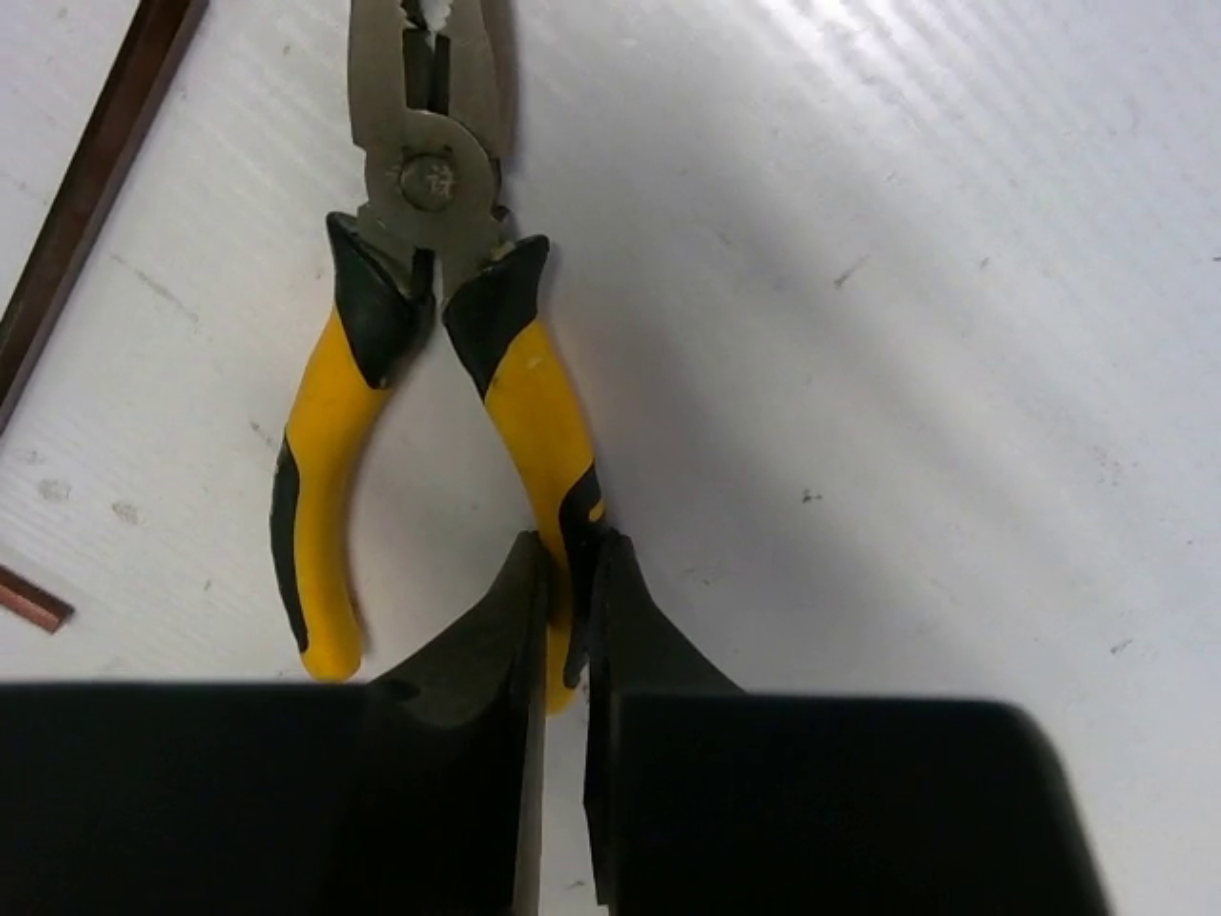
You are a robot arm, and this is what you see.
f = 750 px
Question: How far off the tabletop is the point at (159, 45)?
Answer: 0.0 cm

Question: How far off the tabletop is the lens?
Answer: 12.4 cm

